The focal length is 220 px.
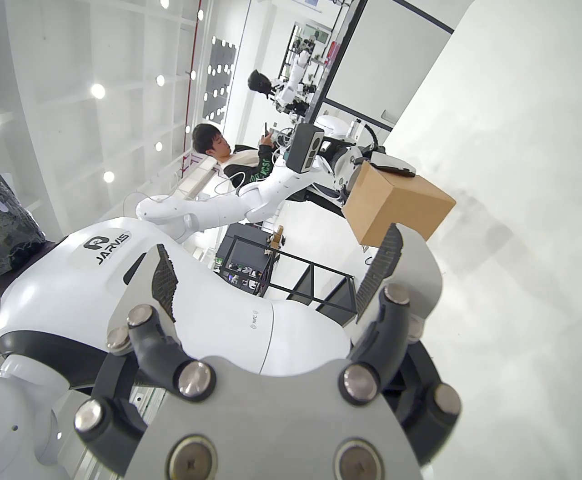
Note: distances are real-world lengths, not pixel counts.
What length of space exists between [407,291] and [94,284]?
390 mm

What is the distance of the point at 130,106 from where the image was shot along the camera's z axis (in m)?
4.49

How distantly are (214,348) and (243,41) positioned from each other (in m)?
7.33

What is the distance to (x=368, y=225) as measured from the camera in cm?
25.1

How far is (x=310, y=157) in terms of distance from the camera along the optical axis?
1.067 ft

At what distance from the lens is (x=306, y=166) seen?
1.085ft

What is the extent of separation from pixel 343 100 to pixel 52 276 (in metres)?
0.96

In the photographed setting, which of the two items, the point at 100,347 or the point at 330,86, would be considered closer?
the point at 100,347

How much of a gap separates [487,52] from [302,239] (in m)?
4.02

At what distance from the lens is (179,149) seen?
6449 millimetres

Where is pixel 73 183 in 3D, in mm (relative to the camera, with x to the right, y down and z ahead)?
(-3768, -835, 3826)

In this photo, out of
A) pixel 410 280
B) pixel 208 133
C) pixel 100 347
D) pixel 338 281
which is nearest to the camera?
pixel 410 280

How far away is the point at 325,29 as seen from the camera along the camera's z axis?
507.9cm

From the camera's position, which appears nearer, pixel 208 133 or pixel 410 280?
pixel 410 280

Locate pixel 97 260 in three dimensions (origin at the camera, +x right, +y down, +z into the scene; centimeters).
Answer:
(-27.8, 4.7, 32.4)

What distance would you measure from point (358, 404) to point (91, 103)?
18.037 feet

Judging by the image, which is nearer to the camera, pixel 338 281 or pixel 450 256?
pixel 450 256

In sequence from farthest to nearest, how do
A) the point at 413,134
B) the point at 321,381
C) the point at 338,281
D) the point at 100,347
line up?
the point at 338,281 > the point at 413,134 > the point at 100,347 > the point at 321,381

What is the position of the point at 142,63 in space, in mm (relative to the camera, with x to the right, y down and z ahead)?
(-2868, -3478, 4366)

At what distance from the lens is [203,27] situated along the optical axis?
5.36 meters

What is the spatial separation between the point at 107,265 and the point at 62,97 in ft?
15.83

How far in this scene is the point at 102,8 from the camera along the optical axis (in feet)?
10.46

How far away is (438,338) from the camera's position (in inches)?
11.95
